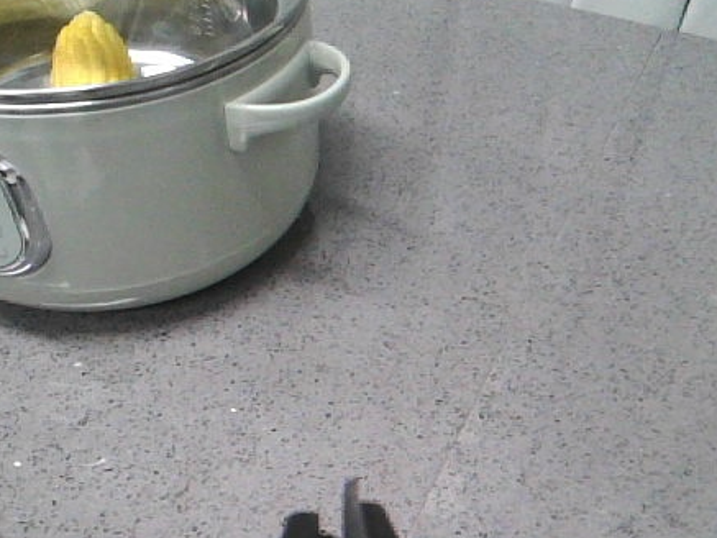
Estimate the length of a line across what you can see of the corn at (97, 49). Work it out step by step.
Physical span ≈ 4.0 cm
Endpoints: (54, 49), (127, 49)
Apparent span = 127 - 54 = 73 px
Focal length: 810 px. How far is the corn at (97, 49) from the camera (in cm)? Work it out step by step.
Depth = focal length * physical span / apparent span = 810 * 4.0 / 73 = 44.4 cm
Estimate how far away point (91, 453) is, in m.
0.381
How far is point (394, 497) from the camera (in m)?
0.368
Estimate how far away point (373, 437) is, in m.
0.390
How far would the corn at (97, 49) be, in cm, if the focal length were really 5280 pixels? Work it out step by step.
Depth = focal length * physical span / apparent span = 5280 * 4.0 / 73 = 289.3 cm
